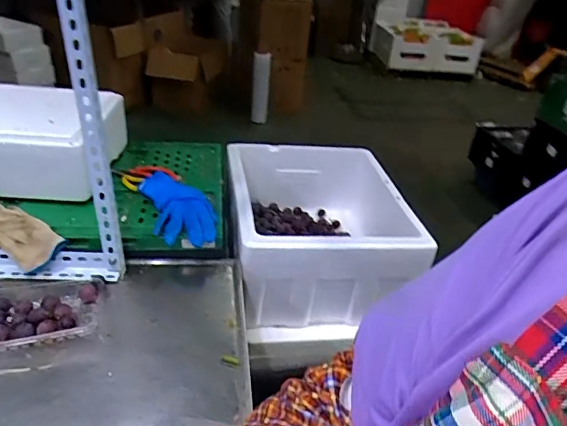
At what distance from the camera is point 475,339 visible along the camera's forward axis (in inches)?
7.65

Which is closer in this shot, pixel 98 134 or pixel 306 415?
pixel 306 415

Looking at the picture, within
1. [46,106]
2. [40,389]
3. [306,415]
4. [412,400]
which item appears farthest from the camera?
[46,106]

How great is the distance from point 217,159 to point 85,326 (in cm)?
49.6

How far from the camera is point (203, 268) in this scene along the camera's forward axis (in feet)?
2.60

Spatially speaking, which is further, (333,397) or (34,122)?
(34,122)

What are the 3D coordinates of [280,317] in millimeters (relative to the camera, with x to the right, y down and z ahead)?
(-6, 201, 883)

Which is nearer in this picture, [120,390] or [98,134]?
[120,390]

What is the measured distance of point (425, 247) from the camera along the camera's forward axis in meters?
0.83

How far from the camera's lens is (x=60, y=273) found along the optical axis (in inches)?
29.23

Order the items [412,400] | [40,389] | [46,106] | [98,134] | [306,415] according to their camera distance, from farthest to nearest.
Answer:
[46,106] → [98,134] → [40,389] → [306,415] → [412,400]

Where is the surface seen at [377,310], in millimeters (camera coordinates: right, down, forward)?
(64, 66, 313)

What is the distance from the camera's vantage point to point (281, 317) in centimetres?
88.5

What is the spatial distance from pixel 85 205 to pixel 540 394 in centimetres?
80.6

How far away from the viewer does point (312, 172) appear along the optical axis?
1.12 m

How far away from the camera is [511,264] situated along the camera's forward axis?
0.633ft

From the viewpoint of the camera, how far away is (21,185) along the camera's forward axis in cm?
83.5

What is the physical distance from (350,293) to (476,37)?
169.5 cm

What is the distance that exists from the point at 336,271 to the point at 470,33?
64.24 inches

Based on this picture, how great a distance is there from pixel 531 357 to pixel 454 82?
240.2 centimetres

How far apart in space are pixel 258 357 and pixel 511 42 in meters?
2.22

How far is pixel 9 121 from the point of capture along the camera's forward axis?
1.01 metres

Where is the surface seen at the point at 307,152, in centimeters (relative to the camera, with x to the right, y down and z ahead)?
(5.7, -14.3, 108.9)
